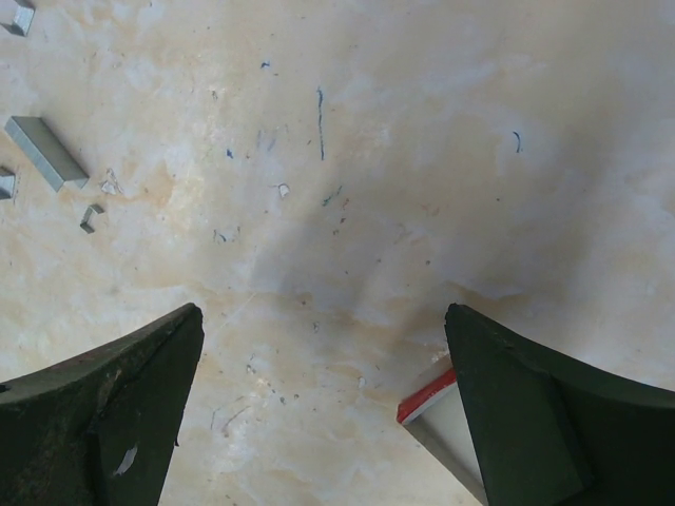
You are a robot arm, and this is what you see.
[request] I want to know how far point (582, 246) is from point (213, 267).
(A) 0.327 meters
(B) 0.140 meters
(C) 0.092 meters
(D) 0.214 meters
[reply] (B)
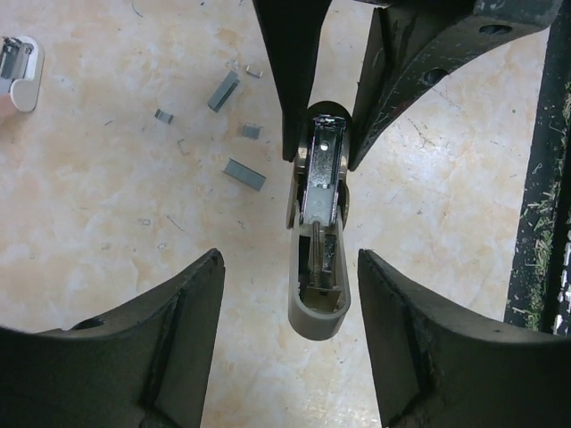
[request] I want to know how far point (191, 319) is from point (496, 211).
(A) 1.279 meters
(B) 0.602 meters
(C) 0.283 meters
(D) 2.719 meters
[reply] (C)
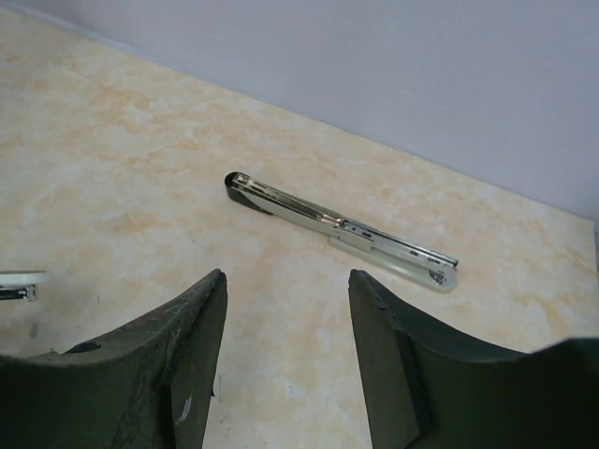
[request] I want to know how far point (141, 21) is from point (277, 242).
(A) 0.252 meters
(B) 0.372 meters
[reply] (B)
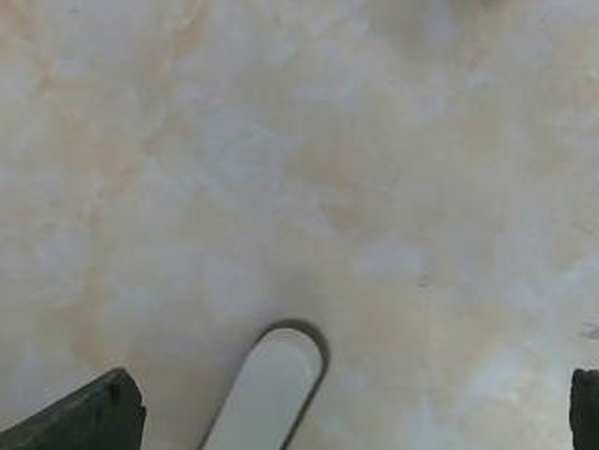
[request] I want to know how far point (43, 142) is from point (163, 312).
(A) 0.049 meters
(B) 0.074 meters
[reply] (B)
